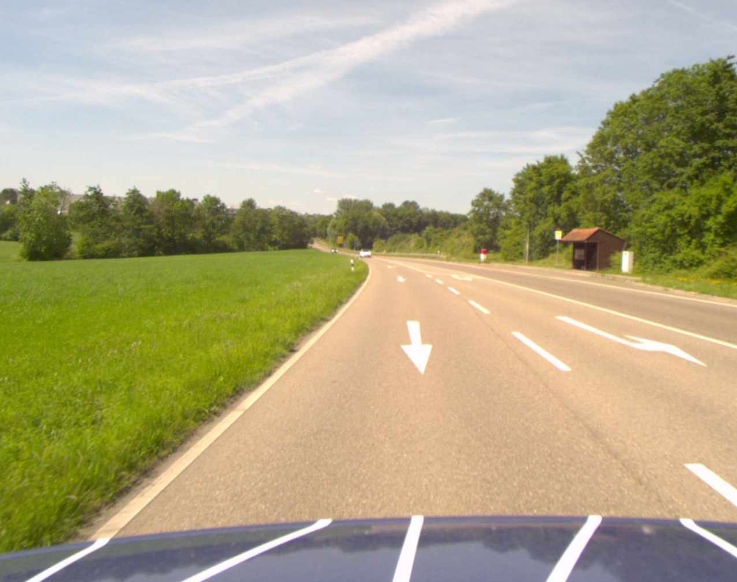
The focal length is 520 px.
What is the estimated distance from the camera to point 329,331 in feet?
36.8

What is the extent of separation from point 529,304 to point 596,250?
91.7 feet

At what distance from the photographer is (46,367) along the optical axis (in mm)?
7876

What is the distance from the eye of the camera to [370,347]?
363 inches

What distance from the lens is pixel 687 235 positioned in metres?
26.1

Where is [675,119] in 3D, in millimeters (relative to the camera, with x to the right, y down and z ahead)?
(21211, -11757, 33257)

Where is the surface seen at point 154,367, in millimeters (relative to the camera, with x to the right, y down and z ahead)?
(-2614, 932, 6953)

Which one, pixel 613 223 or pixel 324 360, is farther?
pixel 613 223

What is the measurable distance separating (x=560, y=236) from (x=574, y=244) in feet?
12.8

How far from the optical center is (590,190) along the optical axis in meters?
42.1

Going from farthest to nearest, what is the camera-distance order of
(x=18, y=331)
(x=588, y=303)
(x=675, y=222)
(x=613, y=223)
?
(x=613, y=223), (x=675, y=222), (x=588, y=303), (x=18, y=331)

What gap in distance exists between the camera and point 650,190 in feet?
119

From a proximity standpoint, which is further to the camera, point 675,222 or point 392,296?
point 675,222

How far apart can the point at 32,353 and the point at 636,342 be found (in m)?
9.70

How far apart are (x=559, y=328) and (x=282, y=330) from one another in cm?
552

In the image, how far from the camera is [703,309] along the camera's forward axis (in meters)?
12.9

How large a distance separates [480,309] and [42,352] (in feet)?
31.9

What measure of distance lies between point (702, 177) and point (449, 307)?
22.3 m

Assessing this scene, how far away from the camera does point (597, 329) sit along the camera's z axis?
1018 centimetres

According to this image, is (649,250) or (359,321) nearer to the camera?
(359,321)

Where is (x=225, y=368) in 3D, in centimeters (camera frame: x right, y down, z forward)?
(-171, 93, 682)

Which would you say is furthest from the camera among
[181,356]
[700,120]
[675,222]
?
[700,120]

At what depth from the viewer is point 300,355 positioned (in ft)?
29.2
